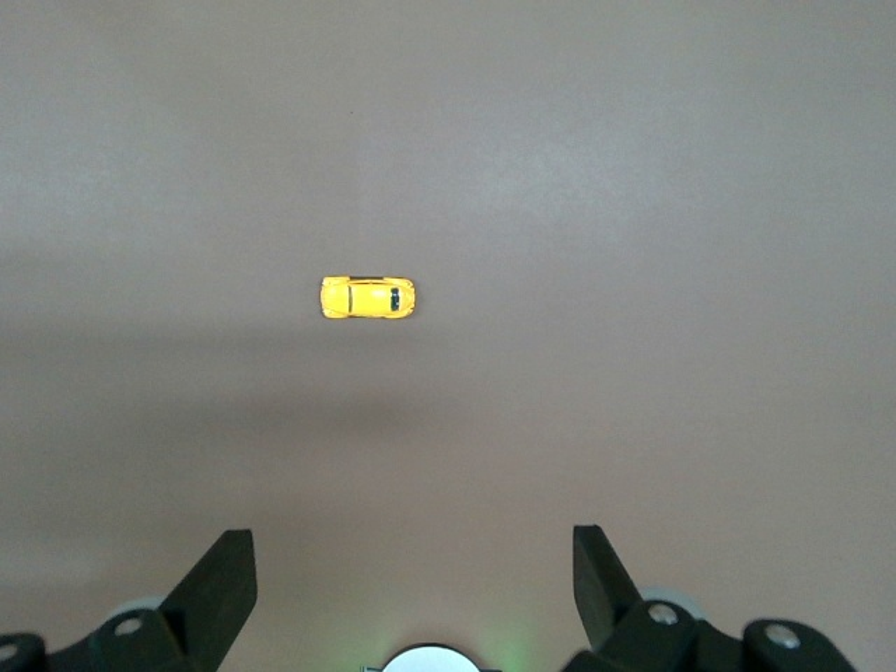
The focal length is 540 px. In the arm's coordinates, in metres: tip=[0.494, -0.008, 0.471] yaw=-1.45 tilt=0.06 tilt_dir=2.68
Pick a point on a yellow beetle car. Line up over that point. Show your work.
Yellow beetle car: at (346, 294)
Spot straight below the gripper: (450, 323)
Error right in the picture: about -0.111 m
Error up in the picture: about 0.039 m
Picture right, in the arm's axes = (cos(yaw), sin(yaw)) = (cos(-1.45), sin(-1.45)) = (0.121, -0.993)
Picture up, in the arm's axes = (-sin(yaw), cos(yaw)) = (0.993, 0.121)
Move = error right * picture right + error up * picture up = -0.111 * (0.121, -0.993) + 0.039 * (0.993, 0.121) = (0.025, 0.115) m
Target = tip + move = (0.494, -0.008) + (0.025, 0.115) = (0.519, 0.107) m
Length of the move = sqrt(0.025^2 + 0.115^2) = 0.118 m
Already lined up (within 0.02 m)? 0.118 >= 0.02, so no
